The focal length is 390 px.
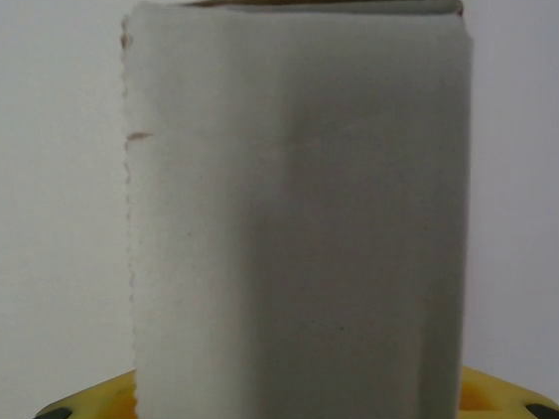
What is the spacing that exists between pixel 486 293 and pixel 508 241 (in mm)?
34

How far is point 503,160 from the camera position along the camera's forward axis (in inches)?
8.34

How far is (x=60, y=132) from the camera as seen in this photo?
0.426ft

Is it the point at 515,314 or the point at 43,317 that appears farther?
the point at 515,314

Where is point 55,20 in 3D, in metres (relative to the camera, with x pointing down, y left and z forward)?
(-0.060, 0.071, 0.124)

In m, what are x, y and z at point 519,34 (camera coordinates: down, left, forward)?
(-0.093, -0.127, 0.201)

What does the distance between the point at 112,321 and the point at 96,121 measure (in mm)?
73

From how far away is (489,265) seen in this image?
22.2cm

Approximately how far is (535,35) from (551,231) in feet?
0.39

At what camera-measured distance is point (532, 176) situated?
0.734ft

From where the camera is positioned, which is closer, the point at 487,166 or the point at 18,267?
the point at 18,267

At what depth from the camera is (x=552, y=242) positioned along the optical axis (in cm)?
24.2

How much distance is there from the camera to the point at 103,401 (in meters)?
0.07

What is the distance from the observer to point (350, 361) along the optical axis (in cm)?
5.1

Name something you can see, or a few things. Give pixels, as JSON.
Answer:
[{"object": "paper box", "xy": [298, 225]}]

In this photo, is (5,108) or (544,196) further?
(544,196)

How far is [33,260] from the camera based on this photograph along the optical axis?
0.437 ft
